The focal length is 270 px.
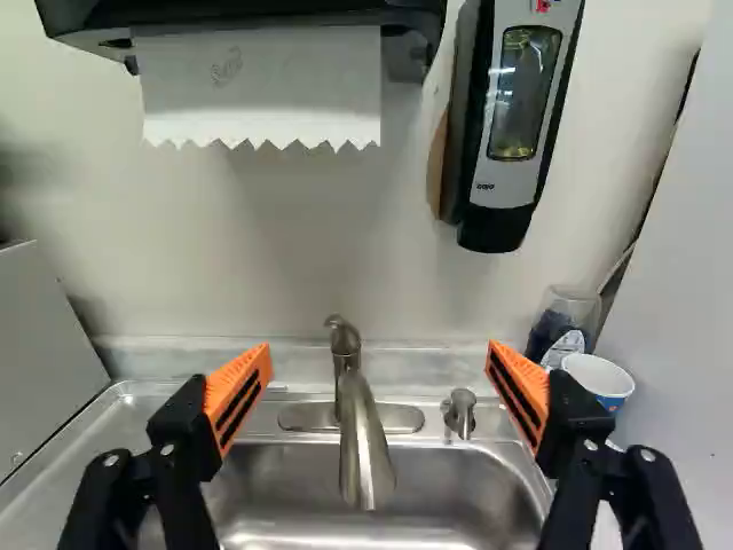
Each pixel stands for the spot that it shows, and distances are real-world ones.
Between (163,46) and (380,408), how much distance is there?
0.540m

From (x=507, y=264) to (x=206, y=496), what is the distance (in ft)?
2.129

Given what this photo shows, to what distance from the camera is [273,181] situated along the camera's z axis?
42.5 centimetres

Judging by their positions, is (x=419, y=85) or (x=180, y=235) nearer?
(x=419, y=85)

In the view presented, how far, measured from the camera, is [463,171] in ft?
1.096

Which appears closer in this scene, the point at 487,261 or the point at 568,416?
the point at 568,416

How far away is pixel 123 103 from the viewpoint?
379 millimetres

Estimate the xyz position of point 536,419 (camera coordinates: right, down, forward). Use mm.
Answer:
(73, 61, 124)

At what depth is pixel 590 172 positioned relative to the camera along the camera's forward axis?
1.320ft

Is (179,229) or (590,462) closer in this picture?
(590,462)

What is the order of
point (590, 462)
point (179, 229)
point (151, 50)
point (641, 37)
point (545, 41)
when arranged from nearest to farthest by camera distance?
point (590, 462), point (151, 50), point (545, 41), point (641, 37), point (179, 229)

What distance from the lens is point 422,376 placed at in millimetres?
553

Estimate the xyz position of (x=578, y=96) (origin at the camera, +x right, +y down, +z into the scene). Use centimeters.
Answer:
(27.2, -25.7, 36.1)

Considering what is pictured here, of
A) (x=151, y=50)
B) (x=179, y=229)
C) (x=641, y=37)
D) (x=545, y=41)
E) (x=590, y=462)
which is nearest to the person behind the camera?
(x=590, y=462)

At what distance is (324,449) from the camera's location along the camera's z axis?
46.1cm

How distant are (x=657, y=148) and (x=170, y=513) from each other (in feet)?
2.013

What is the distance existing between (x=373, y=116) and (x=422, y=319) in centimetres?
37.6

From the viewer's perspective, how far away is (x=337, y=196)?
434 mm

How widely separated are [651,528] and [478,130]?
343 mm

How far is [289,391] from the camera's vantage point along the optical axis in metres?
0.554

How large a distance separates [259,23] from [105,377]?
2.165 feet

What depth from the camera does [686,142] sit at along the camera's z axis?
1.045 ft

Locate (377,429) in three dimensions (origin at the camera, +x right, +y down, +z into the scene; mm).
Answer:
(0, 133, 257)
